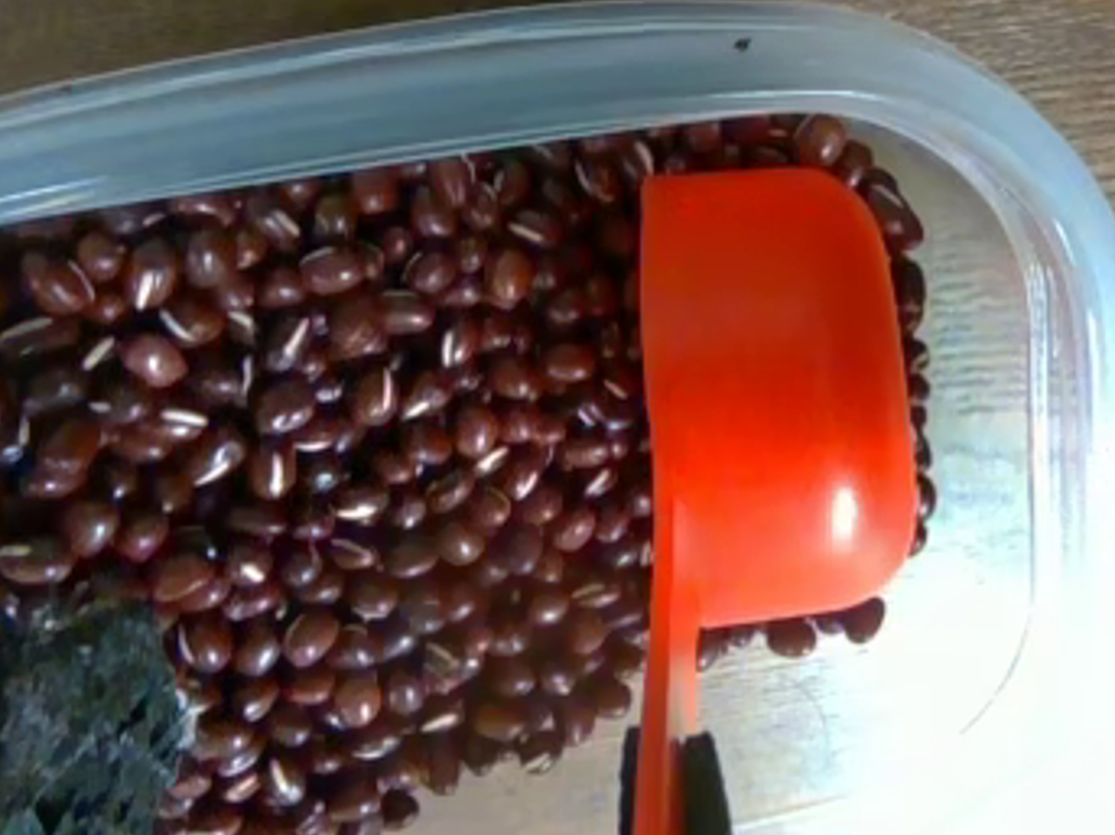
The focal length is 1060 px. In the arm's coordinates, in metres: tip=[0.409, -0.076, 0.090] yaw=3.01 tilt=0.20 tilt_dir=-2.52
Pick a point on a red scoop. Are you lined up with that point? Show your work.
Red scoop: pixel (778, 394)
Going straight down, the gripper lands at: (632, 420)
Offset right in the image: about 0.016 m
Offset up in the image: about 0.011 m
Image right, in the arm's axes = (cos(yaw), sin(yaw)) = (cos(3.01), sin(3.01)) = (-0.991, 0.131)
Image up, in the arm's axes = (-sin(yaw), cos(yaw)) = (-0.131, -0.991)
Move = offset right * image right + offset up * image up = 0.016 * (-0.991, 0.131) + 0.011 * (-0.131, -0.991) = (-0.017, -0.009) m
Target = tip + move = (0.409, -0.076) + (-0.017, -0.009) = (0.392, -0.085) m
Distance to move = sqrt((-0.017)^2 + (-0.009)^2) = 0.019 m
Lined up (within 0.02 m)? 0.019 < 0.02, so yes
